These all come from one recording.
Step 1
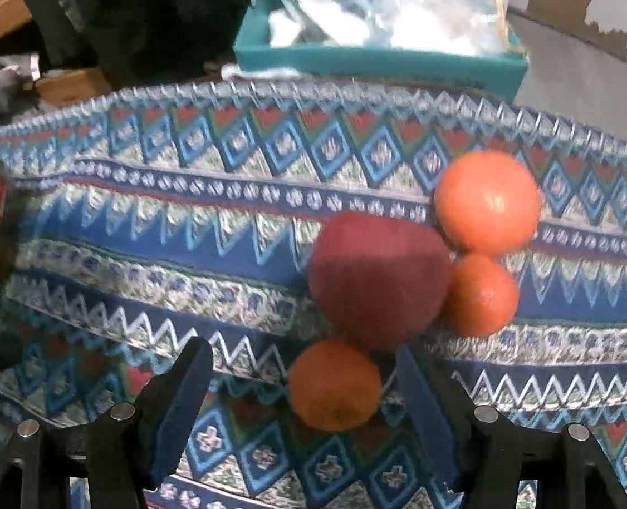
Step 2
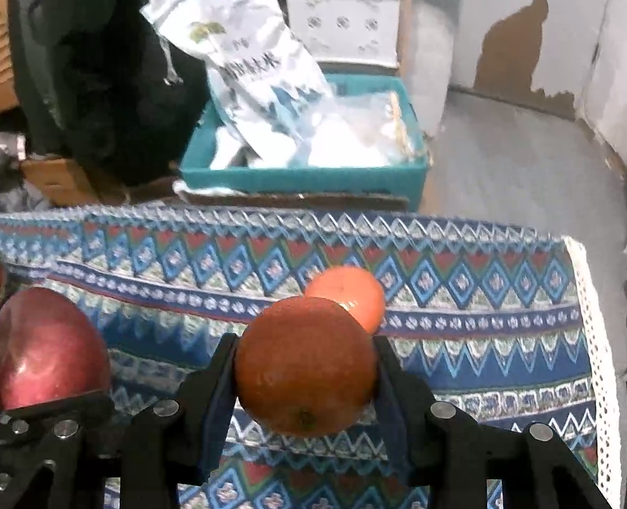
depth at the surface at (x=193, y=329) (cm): 29.9
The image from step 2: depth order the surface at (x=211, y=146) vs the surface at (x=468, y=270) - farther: surface at (x=211, y=146)
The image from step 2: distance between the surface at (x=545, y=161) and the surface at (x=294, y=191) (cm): 109.2
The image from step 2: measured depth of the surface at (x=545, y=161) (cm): 103.8
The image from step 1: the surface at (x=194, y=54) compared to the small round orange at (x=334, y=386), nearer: small round orange at (x=334, y=386)
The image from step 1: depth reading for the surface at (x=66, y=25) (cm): 40.2
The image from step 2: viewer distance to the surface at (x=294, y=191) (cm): 46.8
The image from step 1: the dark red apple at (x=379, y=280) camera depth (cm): 14.7
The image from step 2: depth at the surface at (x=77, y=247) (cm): 33.1
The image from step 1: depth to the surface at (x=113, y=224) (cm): 22.5
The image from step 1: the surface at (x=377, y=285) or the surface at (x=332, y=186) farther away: surface at (x=332, y=186)
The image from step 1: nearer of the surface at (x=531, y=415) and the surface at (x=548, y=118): surface at (x=531, y=415)
